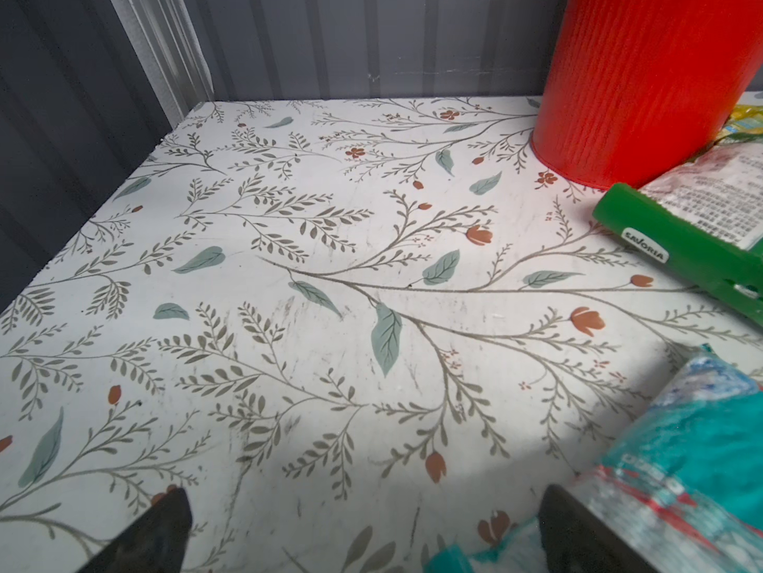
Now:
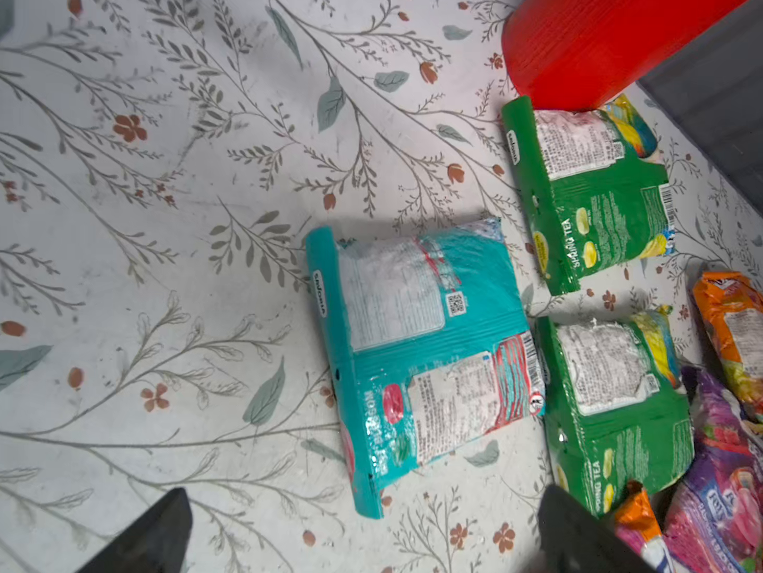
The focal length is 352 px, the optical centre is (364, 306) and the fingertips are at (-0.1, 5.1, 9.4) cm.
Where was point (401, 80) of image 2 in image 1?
[454, 260]
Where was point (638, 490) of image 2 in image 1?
out of view
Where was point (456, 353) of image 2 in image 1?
out of view
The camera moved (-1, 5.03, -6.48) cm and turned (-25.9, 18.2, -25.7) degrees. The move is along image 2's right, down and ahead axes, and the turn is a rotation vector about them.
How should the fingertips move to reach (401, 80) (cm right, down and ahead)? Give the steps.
In image 1: (454, 260)
Lens distortion: small, but non-square pixels can throw off triangulation
Estimated depth ≈ 25.2 cm
Right of the camera ≈ 2.7 cm
Down from the camera ≈ -15.1 cm
Offset = (right, down, depth) - fingertips = (2.7, -15.1, 25.2) - (-0.1, 5.1, 9.4) = (2.8, -20.2, 15.8) cm
If I closed now, would that point be between the fingertips? no
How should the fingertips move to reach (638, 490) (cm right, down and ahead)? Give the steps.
In image 1: out of view, so can't triangulate
Estimated depth ≈ 24.2 cm
Right of the camera ≈ 18.9 cm
Down from the camera ≈ 11.8 cm
Offset = (right, down, depth) - fingertips = (18.9, 11.8, 24.2) - (-0.1, 5.1, 9.4) = (19.0, 6.7, 14.8) cm
If I closed now, would that point be between the fingertips? no
